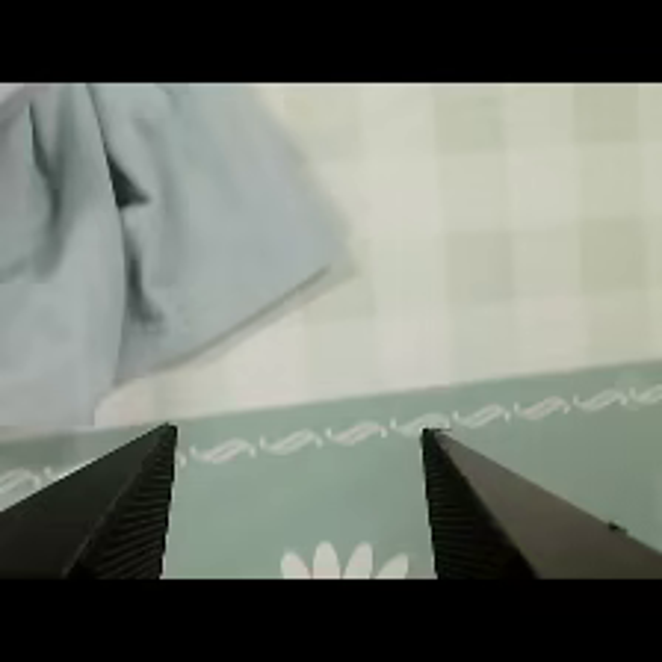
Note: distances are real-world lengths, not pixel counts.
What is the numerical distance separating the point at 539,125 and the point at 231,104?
16.5 centimetres

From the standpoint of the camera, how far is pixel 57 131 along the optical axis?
0.333 meters

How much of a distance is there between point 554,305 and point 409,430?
0.346ft

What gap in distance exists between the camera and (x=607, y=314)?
39.4cm

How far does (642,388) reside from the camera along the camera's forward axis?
40.1 cm

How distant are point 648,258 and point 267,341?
8.66 inches

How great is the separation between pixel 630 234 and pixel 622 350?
64mm

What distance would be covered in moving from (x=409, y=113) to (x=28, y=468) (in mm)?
259

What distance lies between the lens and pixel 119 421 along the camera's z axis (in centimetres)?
34.6

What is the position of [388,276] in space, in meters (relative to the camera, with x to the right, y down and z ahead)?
(0.042, -0.034, 0.369)

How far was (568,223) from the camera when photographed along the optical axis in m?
0.387

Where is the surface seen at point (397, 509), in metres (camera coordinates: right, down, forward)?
(0.047, 0.089, 0.375)

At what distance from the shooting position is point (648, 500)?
404mm

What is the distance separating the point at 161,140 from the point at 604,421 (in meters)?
0.281

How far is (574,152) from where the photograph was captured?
1.266 ft

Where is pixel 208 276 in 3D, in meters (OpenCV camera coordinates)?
(-0.049, -0.033, 0.351)

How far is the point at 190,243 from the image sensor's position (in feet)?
1.145

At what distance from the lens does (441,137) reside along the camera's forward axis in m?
0.371
